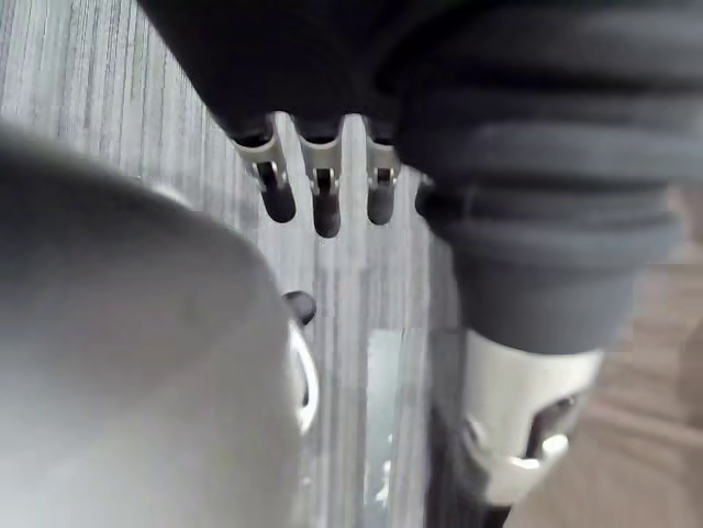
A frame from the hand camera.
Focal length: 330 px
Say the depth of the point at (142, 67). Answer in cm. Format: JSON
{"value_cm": 55}
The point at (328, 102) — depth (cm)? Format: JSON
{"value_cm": 8}
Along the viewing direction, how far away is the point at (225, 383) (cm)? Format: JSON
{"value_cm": 16}
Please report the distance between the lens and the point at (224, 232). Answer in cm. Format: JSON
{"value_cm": 19}
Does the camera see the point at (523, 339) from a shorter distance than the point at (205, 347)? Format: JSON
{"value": true}
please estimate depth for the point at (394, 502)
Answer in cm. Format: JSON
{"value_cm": 58}
